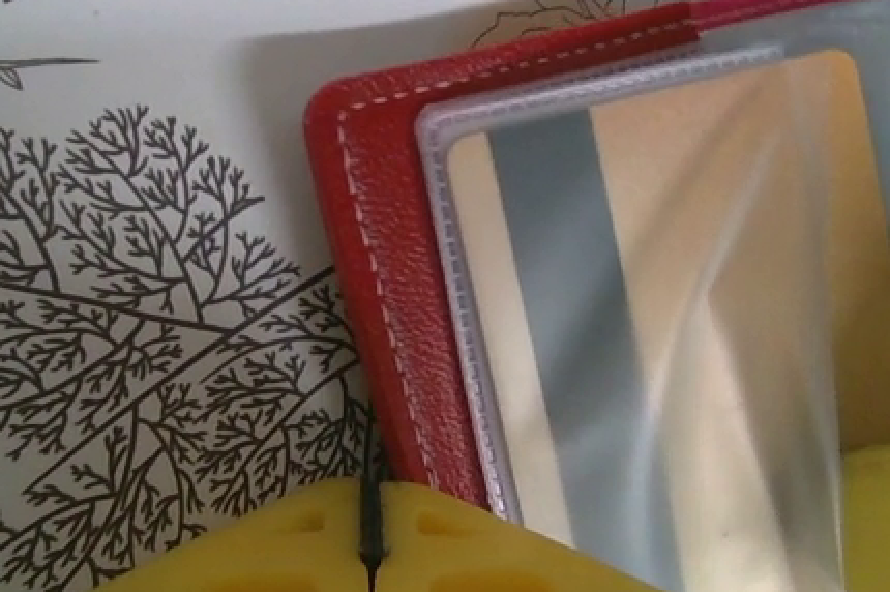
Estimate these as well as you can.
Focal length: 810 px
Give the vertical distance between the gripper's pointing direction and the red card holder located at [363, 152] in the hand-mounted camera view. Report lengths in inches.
1.6 inches up.
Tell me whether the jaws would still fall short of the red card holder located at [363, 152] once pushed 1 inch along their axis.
Nope.
